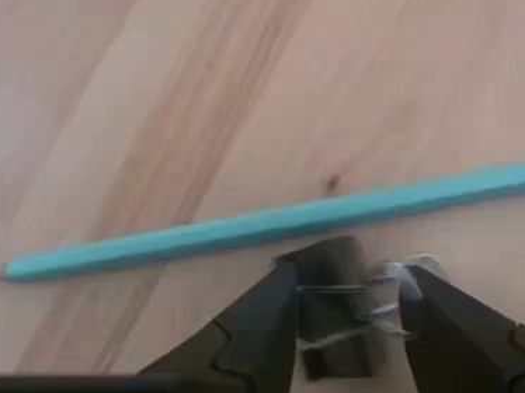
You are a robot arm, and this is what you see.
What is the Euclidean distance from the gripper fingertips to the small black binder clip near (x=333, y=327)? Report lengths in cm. 0.8 cm, roughly.
